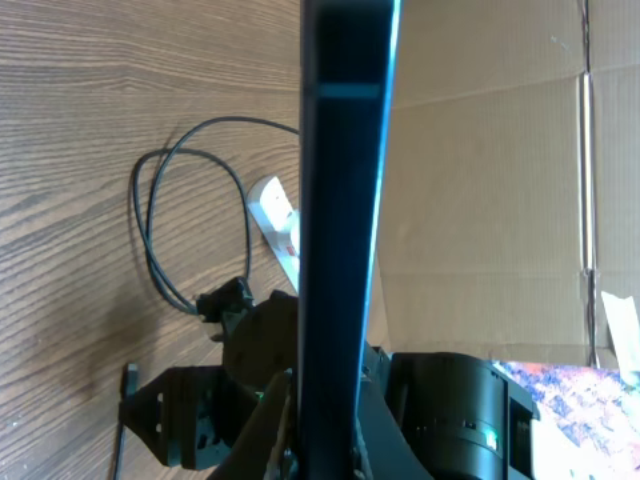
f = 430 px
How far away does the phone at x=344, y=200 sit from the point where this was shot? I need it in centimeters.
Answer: The distance from the camera to the phone at x=344, y=200 is 5 cm.
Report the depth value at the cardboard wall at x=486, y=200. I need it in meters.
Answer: Measured from the camera, the cardboard wall at x=486, y=200 is 0.94 m away.
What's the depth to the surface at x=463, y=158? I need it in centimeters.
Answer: The z-distance from the camera to the surface at x=463, y=158 is 94 cm.
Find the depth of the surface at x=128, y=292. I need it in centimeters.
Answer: The range from the camera to the surface at x=128, y=292 is 39 cm.
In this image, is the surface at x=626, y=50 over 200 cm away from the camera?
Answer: no
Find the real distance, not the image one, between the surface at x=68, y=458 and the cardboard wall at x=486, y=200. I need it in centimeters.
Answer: The surface at x=68, y=458 and the cardboard wall at x=486, y=200 sit about 86 cm from each other.
